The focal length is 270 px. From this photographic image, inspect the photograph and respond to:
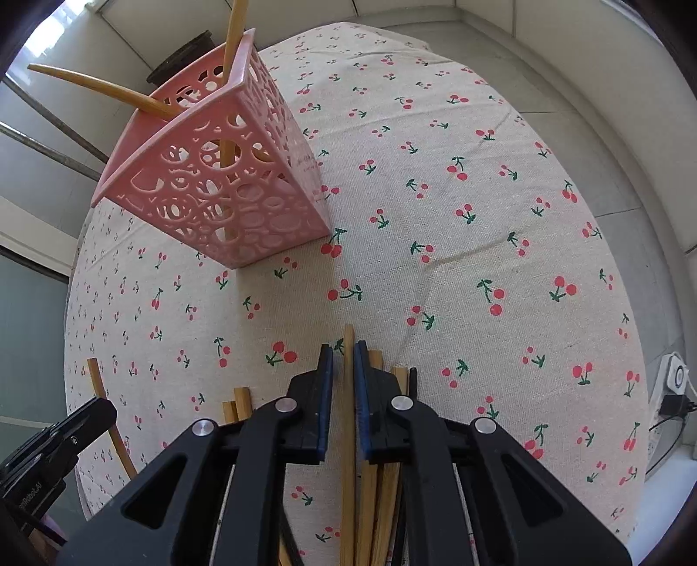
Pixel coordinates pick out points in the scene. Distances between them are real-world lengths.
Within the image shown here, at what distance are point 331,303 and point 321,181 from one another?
79mm

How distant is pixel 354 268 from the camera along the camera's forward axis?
137mm

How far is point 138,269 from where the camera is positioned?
19.7cm

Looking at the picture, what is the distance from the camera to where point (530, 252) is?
11.3 cm

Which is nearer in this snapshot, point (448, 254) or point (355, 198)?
point (448, 254)

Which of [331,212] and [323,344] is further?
[331,212]

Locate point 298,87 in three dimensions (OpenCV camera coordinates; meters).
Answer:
(-0.041, -0.183, 0.192)

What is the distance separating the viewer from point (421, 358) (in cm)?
11.6

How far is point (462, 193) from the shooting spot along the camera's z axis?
132mm

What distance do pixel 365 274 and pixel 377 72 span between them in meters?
0.191

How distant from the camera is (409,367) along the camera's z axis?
0.117 meters

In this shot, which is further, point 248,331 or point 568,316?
point 248,331

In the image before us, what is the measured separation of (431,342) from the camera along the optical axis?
0.117 metres

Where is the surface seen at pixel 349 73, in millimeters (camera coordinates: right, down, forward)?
(5, -190, 182)

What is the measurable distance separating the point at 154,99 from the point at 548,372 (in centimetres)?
23.7

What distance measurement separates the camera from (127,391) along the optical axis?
6.47 inches

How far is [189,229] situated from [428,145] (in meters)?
0.145

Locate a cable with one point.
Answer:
[683,416]
